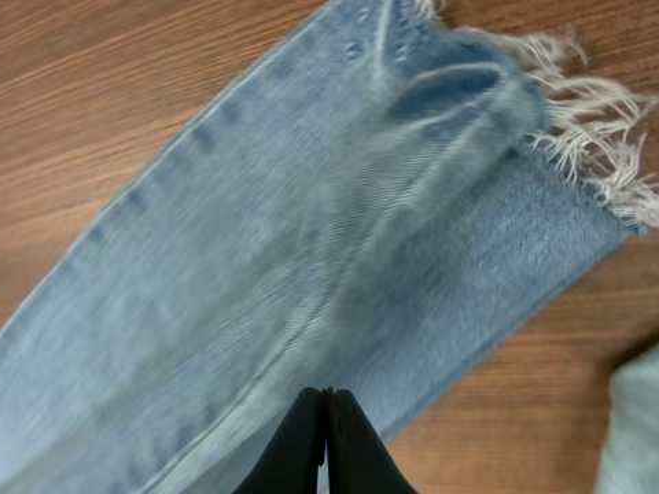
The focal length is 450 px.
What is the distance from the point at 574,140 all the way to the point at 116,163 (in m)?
0.185

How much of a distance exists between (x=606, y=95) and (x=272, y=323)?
14.1 cm

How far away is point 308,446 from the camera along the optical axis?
6.6cm

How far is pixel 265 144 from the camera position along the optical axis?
0.176 metres

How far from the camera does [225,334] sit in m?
0.190

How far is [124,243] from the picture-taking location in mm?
203

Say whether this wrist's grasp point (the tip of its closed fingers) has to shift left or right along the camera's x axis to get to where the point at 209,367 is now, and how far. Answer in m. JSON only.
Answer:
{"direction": "left", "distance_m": 0.052}

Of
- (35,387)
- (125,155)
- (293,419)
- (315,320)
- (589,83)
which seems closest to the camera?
(293,419)

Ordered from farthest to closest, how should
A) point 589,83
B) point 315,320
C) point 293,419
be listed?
point 315,320 > point 589,83 > point 293,419

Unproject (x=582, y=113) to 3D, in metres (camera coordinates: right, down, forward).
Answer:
(0.080, -0.042, 0.140)

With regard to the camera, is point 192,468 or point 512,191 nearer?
point 512,191

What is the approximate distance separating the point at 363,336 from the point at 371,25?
0.114 metres

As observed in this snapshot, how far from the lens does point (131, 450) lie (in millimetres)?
214

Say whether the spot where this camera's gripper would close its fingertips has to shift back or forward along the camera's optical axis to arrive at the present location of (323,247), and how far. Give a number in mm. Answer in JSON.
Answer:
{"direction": "forward", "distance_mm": 77}

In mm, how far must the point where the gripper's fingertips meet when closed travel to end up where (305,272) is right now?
85

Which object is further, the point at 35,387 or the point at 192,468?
the point at 35,387

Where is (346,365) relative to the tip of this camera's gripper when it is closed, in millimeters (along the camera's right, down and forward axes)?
(8, 12, 79)

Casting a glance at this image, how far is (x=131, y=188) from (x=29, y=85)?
78mm

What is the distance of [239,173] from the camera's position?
0.181 metres

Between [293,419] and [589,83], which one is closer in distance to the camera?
[293,419]

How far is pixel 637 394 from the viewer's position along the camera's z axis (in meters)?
0.142

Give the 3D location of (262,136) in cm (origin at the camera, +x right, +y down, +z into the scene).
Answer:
(-2.6, -4.4, 17.6)

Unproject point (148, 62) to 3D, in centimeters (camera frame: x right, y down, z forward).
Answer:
(-7.8, -7.9, 18.9)

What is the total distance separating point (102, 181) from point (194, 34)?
79mm

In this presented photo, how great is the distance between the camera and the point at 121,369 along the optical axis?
0.692ft

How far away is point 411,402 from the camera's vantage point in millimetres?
167

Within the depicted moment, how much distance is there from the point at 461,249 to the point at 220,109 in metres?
0.110
